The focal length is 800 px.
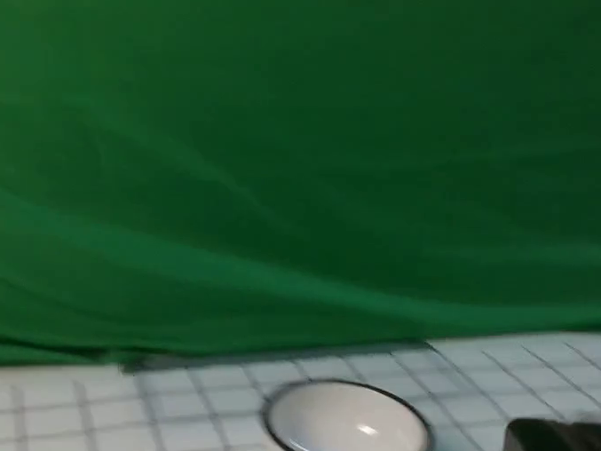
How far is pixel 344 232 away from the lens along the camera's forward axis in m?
0.719

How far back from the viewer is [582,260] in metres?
0.815

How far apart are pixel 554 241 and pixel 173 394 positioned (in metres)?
0.407

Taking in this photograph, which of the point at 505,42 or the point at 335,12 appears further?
the point at 505,42

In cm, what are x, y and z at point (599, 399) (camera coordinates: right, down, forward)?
(25.7, 15.0, 69.7)

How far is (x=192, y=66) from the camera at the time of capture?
24.87 inches

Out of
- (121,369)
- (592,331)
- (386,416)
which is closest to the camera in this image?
(386,416)

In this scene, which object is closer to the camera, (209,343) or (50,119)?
(50,119)

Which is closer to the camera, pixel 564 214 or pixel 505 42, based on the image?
pixel 505 42

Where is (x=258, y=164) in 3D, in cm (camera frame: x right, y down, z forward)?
(-3.5, -5.1, 67.5)

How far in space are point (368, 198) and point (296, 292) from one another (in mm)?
106

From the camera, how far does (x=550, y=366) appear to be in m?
0.746

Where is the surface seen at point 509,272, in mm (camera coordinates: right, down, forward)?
(203, 47, 792)

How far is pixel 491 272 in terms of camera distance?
2.574 feet

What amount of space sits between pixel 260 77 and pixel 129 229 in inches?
6.45

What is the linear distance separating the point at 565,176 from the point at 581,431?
0.706 m

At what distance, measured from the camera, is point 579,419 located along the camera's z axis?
0.649 metres

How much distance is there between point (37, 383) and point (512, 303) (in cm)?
45.8

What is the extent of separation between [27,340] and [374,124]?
344mm

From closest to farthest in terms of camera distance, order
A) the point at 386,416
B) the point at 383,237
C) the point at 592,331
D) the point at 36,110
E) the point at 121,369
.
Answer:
1. the point at 386,416
2. the point at 36,110
3. the point at 121,369
4. the point at 383,237
5. the point at 592,331

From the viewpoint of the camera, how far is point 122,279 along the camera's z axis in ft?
2.155

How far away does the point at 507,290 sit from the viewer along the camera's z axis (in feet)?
2.616

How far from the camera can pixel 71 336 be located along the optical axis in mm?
659
